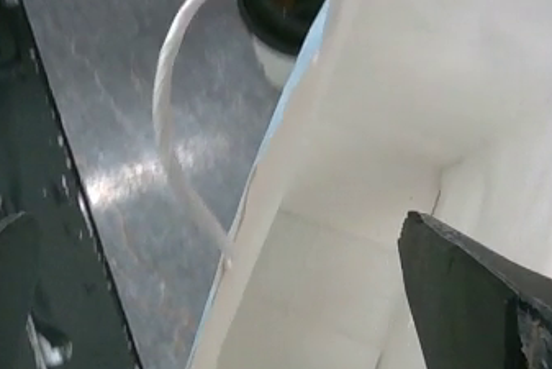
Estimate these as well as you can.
left or right from the gripper to the bag seen at (429, 109) ... right
forward gap from fingertips along the gripper's pointing direction to the bag seen at (429, 109) (cm) ... 16.3
